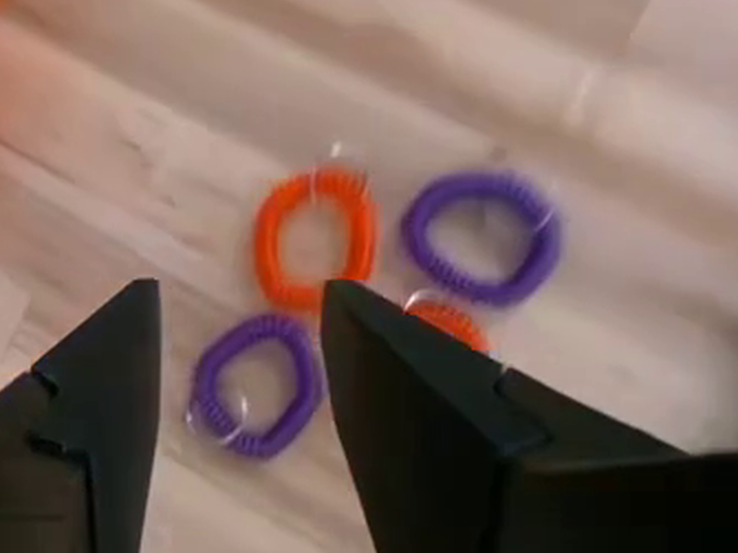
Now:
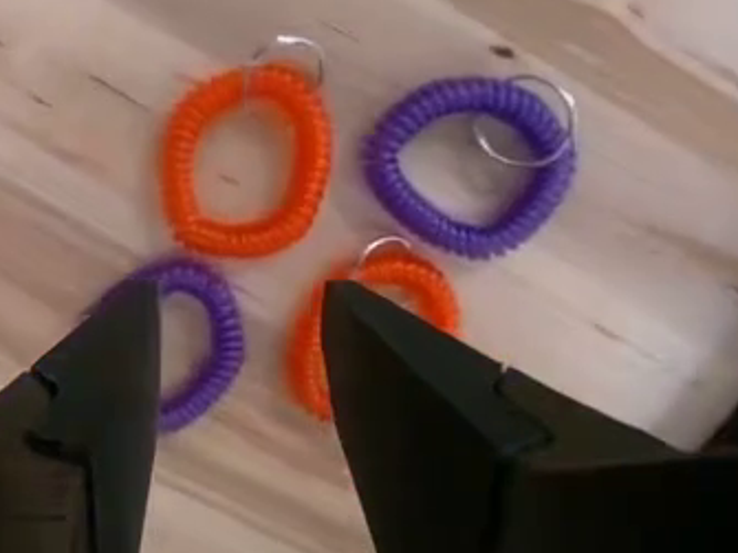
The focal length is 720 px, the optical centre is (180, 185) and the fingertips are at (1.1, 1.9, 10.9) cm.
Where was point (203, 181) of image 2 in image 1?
[284, 255]
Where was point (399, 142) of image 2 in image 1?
[427, 219]
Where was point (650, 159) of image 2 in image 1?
[626, 228]
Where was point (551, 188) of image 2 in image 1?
[549, 251]
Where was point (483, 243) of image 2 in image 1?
[502, 294]
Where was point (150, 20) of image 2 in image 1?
[247, 145]
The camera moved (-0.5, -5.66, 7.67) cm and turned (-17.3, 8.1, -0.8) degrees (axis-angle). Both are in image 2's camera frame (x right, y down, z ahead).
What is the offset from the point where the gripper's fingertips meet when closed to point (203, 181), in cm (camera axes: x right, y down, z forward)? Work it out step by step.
Match in image 1: (284, 255)
Lens distortion: small
Without the rotation = (284, 255) rotated by (17.3, -8.1, 0.8) degrees = (182, 36)
Disparity in y = 36 − 181 = -145 px
Pixels from centre = 36 − 185 = -149 px
Depth = (focal length × move down − pixels from centre × move ahead) / disparity = (720 × (-5.66) − (-149) × 7.67) / (-145) = (-4075.2 − (-1142.83)) / (-145) = -2932.37 / (-145) = 20.2 cm
Right of the camera = (x − centre x) × depth / focal length = (203 − 180) × 20.2 / 720 = 0.6 cm
Down from the camera = (y − centre y) × depth / focal length = (181 − 185) × 20.2 / 720 = -0.1 cm
Offset = (right, down, depth) − fingertips = (0.6, -0.1, 20.2) − (1.1, 1.9, 10.9) = (-0.5, -2.0, 9.3) cm
Between the fingers? no
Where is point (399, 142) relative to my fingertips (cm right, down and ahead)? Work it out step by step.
Match in image 1: (427, 219)
Lens distortion: small
Without the rotation = (427, 219) rotated by (17.3, -8.1, 0.8) degrees = (324, 3)
Disparity in y = 3 − 142 = -139 px
Pixels from centre = 3 − 185 = -182 px
Depth = (focal length × move down − pixels from centre × move ahead) / disparity = (720 × (-5.66) − (-182) × 7.67) / (-139) = (-4075.2 − (-1395.94)) / (-139) = -2679.26 / (-139) = 19.3 cm
Right of the camera = (x − centre x) × depth / focal length = (399 − 180) × 19.3 / 720 = 5.9 cm
Down from the camera = (y − centre y) × depth / focal length = (142 − 185) × 19.3 / 720 = -1.2 cm
Offset = (right, down, depth) − fingertips = (5.9, -1.2, 19.3) − (1.1, 1.9, 10.9) = (4.8, -3.1, 8.4) cm
Between the fingers? no
